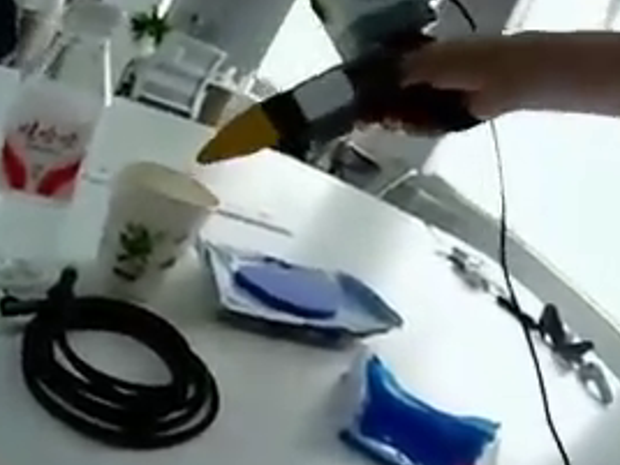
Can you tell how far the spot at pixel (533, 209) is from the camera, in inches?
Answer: 100.1in.
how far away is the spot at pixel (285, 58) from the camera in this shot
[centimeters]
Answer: 433.2cm.
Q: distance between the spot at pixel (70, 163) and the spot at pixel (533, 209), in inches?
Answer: 105.5in.
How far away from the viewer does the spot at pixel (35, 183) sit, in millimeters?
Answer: 237mm.
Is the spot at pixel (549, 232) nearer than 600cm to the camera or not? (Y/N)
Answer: Y.
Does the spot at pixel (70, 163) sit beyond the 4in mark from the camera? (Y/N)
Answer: Y.
